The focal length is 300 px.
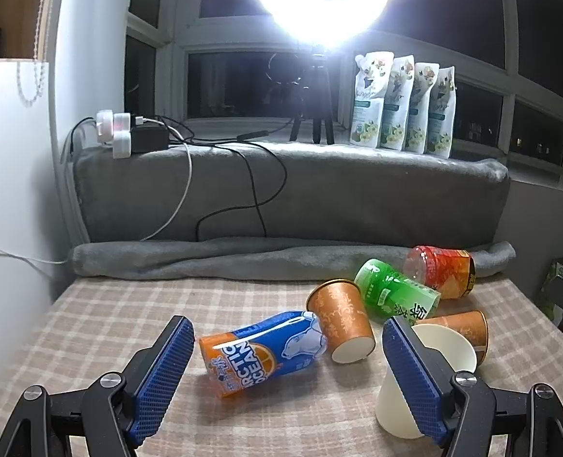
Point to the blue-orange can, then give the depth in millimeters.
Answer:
(262,351), 262 millimeters

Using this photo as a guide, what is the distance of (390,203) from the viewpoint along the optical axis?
0.479 m

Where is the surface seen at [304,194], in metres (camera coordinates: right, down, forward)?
(0.036, -0.053, 0.468)

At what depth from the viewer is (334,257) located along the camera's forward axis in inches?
18.17

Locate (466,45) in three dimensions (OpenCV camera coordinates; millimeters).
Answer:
(864, -882, 1012)

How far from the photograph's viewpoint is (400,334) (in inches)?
3.74

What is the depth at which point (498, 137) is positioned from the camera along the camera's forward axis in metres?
1.189

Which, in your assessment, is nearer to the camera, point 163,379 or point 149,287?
point 163,379

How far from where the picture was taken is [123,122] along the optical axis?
0.416 meters

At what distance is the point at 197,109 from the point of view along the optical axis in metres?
1.140

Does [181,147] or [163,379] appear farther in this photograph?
[181,147]

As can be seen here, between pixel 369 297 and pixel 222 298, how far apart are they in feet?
0.682

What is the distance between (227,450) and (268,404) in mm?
67

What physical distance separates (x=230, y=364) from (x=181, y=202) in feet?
0.940

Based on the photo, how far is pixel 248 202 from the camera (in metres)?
0.468

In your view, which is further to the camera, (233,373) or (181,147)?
(181,147)

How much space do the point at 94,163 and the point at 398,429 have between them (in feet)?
1.841

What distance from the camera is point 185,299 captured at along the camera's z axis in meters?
0.409

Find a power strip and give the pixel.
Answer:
(125,136)
